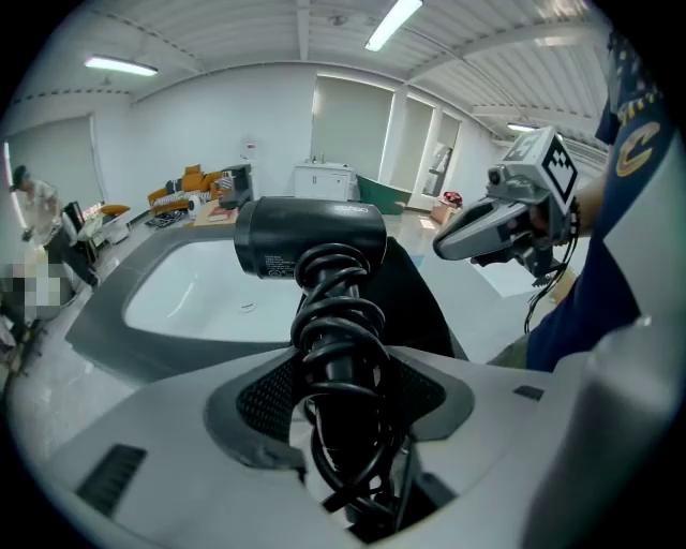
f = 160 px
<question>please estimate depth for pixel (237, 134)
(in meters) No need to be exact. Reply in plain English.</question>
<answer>From where the picture was taken, pixel (237, 134) is about 2.2 m away.</answer>
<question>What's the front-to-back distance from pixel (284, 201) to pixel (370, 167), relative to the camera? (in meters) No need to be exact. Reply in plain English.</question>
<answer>The offset in depth of pixel (370, 167) relative to pixel (284, 201) is 3.1 m.</answer>
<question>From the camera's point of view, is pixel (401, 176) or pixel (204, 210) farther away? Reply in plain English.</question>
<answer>Seen from the camera, of pixel (204, 210) and pixel (401, 176) the further one is pixel (401, 176).</answer>
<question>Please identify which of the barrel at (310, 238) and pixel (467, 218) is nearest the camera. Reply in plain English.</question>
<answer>Comparing the barrel at (310, 238) and pixel (467, 218), the smaller distance from the camera belongs to the barrel at (310, 238).</answer>
